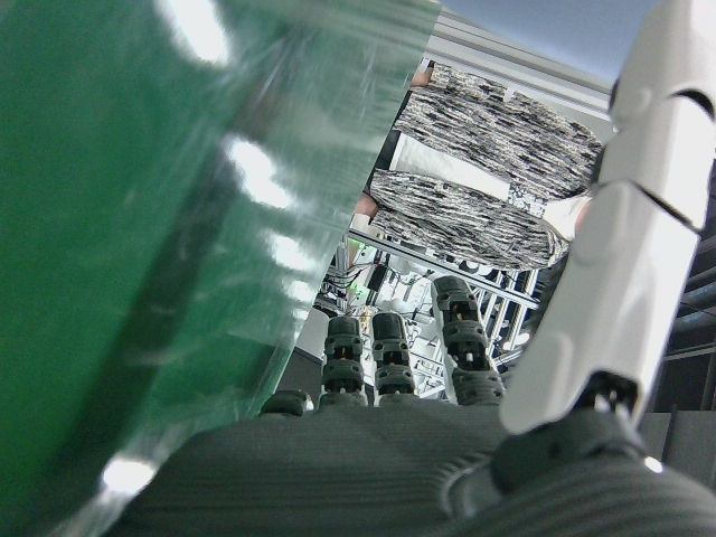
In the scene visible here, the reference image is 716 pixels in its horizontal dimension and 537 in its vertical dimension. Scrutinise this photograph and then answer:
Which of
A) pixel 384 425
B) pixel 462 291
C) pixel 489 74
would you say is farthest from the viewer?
pixel 489 74

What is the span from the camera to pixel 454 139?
149.5 centimetres

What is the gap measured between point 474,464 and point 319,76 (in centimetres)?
10.9

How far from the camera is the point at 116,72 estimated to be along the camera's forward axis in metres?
0.07

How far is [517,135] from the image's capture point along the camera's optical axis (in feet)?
4.97

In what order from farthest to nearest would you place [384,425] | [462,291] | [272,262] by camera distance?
[462,291] > [272,262] > [384,425]

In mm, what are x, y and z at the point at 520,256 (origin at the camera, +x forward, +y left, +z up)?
(1678, -521, 50)

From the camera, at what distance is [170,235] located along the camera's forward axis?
0.10 meters

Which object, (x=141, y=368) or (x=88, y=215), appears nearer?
(x=88, y=215)

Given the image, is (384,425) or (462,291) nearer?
(384,425)

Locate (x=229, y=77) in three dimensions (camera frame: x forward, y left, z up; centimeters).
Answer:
(9.6, 2.4, 3.6)

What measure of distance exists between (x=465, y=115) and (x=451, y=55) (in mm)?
918

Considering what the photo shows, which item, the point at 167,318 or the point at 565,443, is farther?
the point at 167,318

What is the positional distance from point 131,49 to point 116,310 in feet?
0.15

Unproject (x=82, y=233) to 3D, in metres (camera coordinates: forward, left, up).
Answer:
(0.075, 0.040, 0.006)

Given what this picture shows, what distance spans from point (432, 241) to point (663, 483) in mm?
1626

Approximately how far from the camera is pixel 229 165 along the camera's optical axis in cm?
11.3

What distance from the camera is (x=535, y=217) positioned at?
1594 millimetres

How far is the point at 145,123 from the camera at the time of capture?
7.8 centimetres

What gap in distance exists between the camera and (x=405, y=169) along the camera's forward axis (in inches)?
60.16

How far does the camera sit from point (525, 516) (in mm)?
77

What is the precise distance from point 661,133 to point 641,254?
0.02 m

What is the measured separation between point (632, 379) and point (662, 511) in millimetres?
19
